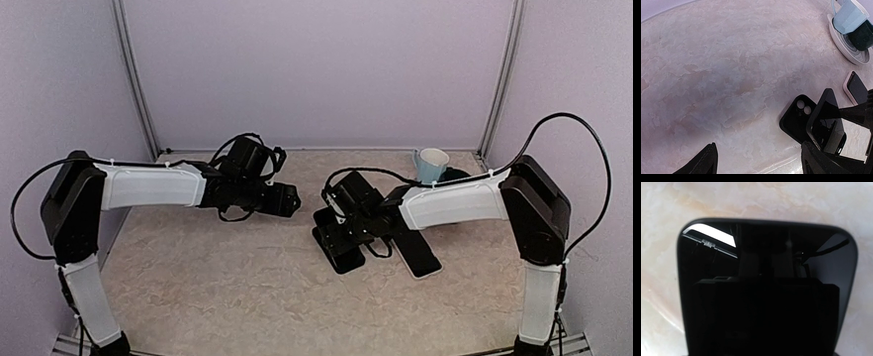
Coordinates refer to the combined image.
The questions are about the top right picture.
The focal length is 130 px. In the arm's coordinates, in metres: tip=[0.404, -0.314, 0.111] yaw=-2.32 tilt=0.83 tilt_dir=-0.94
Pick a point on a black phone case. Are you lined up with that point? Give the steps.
Black phone case: pixel (797, 121)
Going straight down, the gripper lands at: (745, 141)
Gap right in the image ≈ 0.090 m
Gap up in the image ≈ 0.030 m
Image right, in the arm's axes = (cos(yaw), sin(yaw)) = (cos(-2.32), sin(-2.32)) = (-0.681, -0.732)
Image up, in the arm's axes = (-sin(yaw), cos(yaw)) = (0.732, -0.681)
Move = gap right × image right + gap up × image up = 0.090 × (-0.681, -0.732) + 0.030 × (0.732, -0.681) = (-0.039, -0.086) m
New position = tip + move = (0.404, -0.314) + (-0.039, -0.086) = (0.365, -0.400) m
Distance to move = √((-0.039)² + (-0.086)²) = 0.094 m
Lined up (within 0.02 m)? 0.094 ≥ 0.02, so no
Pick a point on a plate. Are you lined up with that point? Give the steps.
Plate: pixel (844, 45)
Going straight down, the gripper lands at: (745, 141)
Gap right in the image ≈ 0.281 m
Gap up in the image ≈ 0.231 m
Image right, in the arm's axes = (cos(yaw), sin(yaw)) = (cos(-2.32), sin(-2.32)) = (-0.681, -0.732)
Image up, in the arm's axes = (-sin(yaw), cos(yaw)) = (0.732, -0.681)
Move = gap right × image right + gap up × image up = 0.281 × (-0.681, -0.732) + 0.231 × (0.732, -0.681) = (-0.022, -0.363) m
New position = tip + move = (0.404, -0.314) + (-0.022, -0.363) = (0.382, -0.677) m
Distance to move = √((-0.022)² + (-0.363)²) = 0.364 m
Lined up (within 0.02 m)? 0.364 ≥ 0.02, so no
